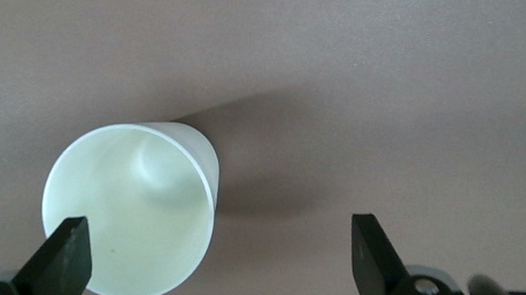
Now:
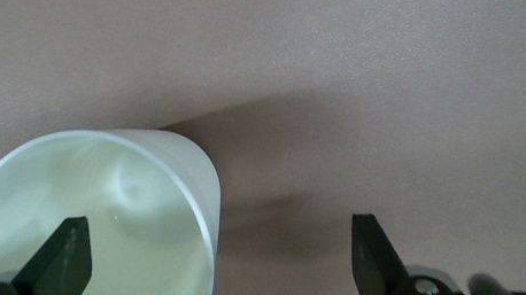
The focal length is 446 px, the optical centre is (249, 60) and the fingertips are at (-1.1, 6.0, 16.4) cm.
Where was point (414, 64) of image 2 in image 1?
[393, 60]
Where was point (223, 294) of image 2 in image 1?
[221, 243]
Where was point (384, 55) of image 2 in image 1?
[363, 55]
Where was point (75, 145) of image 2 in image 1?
[111, 135]
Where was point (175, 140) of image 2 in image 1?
[186, 130]
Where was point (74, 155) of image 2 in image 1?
[110, 140]
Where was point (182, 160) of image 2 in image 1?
[192, 144]
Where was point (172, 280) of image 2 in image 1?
[185, 230]
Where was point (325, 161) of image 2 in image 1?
[313, 141]
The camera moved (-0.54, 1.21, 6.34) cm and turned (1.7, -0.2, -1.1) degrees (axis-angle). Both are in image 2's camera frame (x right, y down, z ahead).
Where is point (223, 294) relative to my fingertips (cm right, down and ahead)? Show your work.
Same point in image 1: (221, 243)
Lens distortion: small
Corrected for the turn = (221, 243) rotated by (-1.7, 0.2, 1.1) degrees = (219, 258)
Shift in y = 258 - 294 = -36 px
Pixels from centre = 258 - 60 = 198 px
Depth = (focal length * move down - pixels from centre * move ahead) / shift = (446 * 1.21 - 198 * 6.34) / (-36) = (539.66 - 1255.32) / (-36) = -715.66 / (-36) = 19.9 cm
Right of the camera = (x - centre x) * depth / focal length = (223 - 249) * 19.9 / 446 = -1.2 cm
Down from the camera = (y - centre y) * depth / focal length = (294 - 60) * 19.9 / 446 = 10.4 cm
From the fingertips = (right, down, depth) - fingertips = (-1.2, 10.4, 19.9) - (-1.1, 6.0, 16.4) = (-0.1, 4.4, 3.5) cm
Would the fingertips close on that exact spot? no
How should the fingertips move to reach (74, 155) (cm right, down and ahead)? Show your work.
Same point in image 1: (110, 140)
Lens distortion: small
Corrected for the turn = (110, 140) rotated by (-1.7, 0.2, 1.1) degrees = (109, 151)
Shift in x = 109 - 74 = 35 px
Pixels from centre = 109 - 249 = -140 px
Depth = (focal length * move right - pixels from centre * move ahead) / shift = (446 * (-0.54) - (-140) * 6.34) / 35 = (-240.84 - (-887.6)) / 35 = 646.76 / 35 = 18.5 cm
Right of the camera = (x - centre x) * depth / focal length = (74 - 249) * 18.5 / 446 = -7.3 cm
Down from the camera = (y - centre y) * depth / focal length = (155 - 60) * 18.5 / 446 = 3.9 cm
From the fingertips = (right, down, depth) - fingertips = (-7.3, 3.9, 18.5) - (-1.1, 6.0, 16.4) = (-6.2, -2.1, 2.1) cm
Would the fingertips close on that exact spot? no
